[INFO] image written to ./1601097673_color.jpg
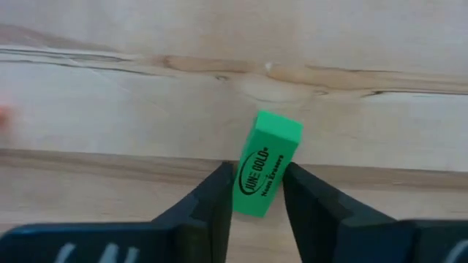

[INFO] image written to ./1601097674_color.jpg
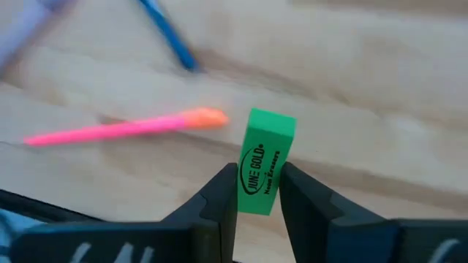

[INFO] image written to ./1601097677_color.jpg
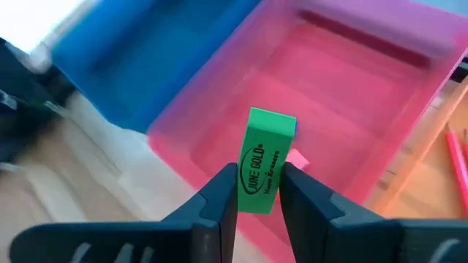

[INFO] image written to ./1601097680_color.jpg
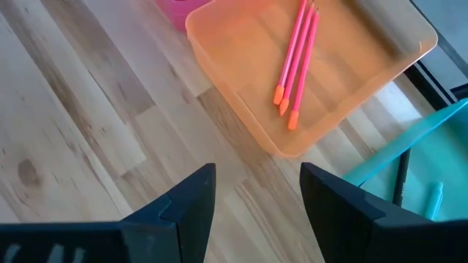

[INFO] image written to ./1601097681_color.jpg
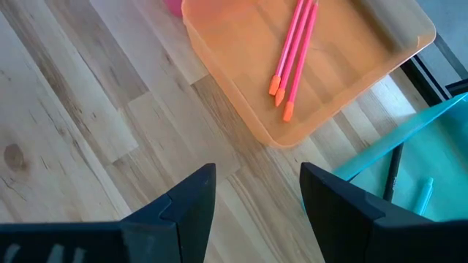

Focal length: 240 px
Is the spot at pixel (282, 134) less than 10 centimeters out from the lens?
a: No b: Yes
a
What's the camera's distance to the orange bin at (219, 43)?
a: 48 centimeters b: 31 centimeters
b
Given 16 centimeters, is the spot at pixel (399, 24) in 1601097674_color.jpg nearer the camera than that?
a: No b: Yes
b
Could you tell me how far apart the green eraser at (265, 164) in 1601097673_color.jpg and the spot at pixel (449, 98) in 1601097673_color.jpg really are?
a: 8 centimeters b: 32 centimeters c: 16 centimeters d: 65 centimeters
a
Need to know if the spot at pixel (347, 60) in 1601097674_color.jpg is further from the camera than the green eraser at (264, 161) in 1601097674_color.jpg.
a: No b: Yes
b
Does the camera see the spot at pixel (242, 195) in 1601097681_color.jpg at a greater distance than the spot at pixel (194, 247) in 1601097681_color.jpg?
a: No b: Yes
b
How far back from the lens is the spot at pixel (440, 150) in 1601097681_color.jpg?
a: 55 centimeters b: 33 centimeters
b
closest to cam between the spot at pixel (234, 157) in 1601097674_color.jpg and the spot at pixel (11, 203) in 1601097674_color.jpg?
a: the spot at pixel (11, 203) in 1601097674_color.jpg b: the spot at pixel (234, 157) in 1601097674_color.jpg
b
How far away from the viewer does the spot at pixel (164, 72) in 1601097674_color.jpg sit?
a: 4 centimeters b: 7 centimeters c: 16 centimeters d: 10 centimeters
c
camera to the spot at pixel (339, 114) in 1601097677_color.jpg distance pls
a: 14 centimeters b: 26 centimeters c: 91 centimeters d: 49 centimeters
b
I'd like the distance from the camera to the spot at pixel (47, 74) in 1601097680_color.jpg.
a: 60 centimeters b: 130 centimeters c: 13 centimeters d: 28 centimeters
d
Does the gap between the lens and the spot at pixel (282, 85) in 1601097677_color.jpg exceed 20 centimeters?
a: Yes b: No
a
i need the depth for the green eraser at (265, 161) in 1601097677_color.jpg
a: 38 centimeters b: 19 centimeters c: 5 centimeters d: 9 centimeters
d
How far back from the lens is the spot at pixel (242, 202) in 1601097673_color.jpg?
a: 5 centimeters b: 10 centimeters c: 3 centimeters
b
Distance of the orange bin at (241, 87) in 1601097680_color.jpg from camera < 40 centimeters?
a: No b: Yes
b
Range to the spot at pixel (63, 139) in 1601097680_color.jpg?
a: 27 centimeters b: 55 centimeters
a
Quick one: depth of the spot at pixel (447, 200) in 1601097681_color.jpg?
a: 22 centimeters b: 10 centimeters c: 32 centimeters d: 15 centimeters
c
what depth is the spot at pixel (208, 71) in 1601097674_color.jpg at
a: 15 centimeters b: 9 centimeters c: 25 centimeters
a
